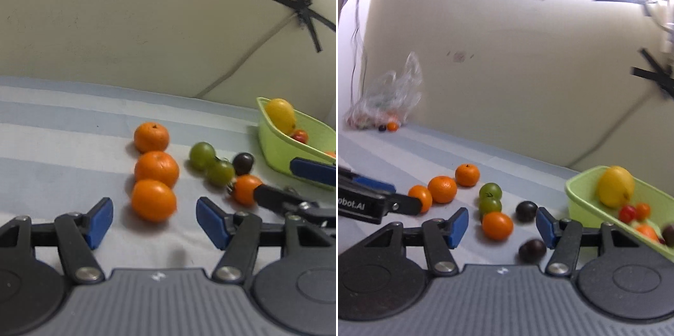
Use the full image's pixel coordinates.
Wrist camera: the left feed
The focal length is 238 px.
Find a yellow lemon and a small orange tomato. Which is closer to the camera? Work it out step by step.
Yellow lemon: at (280, 115), depth ≈ 33.3 cm
Small orange tomato: at (247, 190), depth ≈ 20.7 cm
Depths: 20.7 < 33.3
Closer: small orange tomato
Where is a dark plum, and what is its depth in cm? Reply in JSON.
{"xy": [243, 163], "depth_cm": 25.1}
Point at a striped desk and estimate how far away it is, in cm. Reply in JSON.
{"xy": [8, 157], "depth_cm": 19.2}
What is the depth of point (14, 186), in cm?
16.8
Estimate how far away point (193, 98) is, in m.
0.450
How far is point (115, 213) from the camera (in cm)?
17.7
